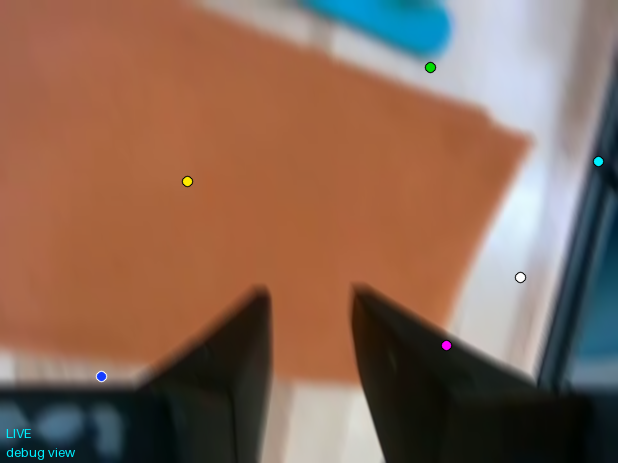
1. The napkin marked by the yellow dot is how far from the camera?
Around 13.7 centimeters.
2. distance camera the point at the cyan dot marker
Somewhere near 20.7 centimeters.
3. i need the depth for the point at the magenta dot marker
Its depth is about 7.5 centimeters.
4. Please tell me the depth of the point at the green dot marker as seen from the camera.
17.1 centimeters.
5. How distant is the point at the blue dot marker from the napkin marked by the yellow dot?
I'd say 8.1 centimeters.
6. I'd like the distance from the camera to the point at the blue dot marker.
14.9 centimeters or so.
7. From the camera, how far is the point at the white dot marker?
Somewhere near 20.6 centimeters.
